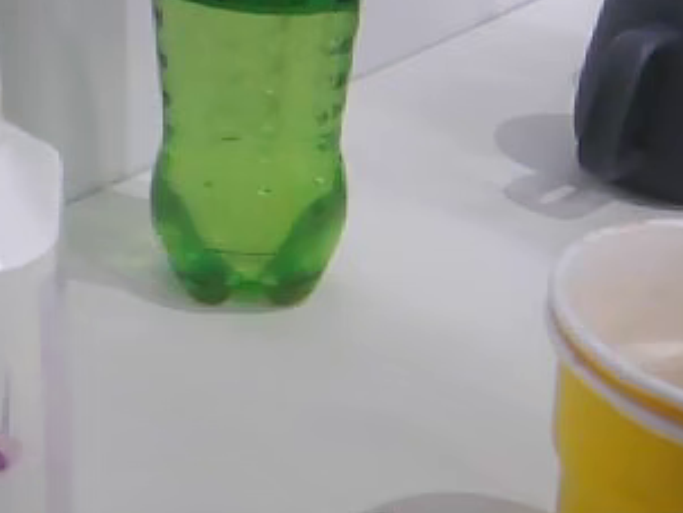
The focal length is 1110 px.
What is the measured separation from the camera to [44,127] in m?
0.383

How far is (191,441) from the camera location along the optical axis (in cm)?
28.3

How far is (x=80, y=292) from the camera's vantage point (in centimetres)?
34.4

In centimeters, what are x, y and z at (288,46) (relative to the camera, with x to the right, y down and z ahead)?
(-1.4, -5.8, 30.9)

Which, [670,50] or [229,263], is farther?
[670,50]

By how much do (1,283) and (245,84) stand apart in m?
0.149

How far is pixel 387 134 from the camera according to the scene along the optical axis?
1.577ft

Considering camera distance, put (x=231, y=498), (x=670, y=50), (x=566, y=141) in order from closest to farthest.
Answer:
(x=231, y=498) → (x=670, y=50) → (x=566, y=141)

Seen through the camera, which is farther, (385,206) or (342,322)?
(385,206)

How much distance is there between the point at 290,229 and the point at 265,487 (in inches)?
3.68

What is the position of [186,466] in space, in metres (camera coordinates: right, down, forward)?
(-0.038, 0.052, 0.274)

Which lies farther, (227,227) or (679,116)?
(679,116)

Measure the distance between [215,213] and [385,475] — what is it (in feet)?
0.329

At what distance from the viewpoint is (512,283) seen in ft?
1.214

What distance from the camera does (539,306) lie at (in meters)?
0.357

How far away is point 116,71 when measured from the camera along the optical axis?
0.403m

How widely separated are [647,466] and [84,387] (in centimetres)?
16.9

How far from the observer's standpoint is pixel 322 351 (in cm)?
32.5

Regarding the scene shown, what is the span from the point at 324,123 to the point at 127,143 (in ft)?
0.374

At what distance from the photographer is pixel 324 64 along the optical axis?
31.8 cm

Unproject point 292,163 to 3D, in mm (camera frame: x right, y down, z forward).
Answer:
(-14, -27, 330)

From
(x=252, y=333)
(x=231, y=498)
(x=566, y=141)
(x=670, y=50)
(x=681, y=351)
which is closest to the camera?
(x=681, y=351)

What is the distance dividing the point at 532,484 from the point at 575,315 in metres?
0.097
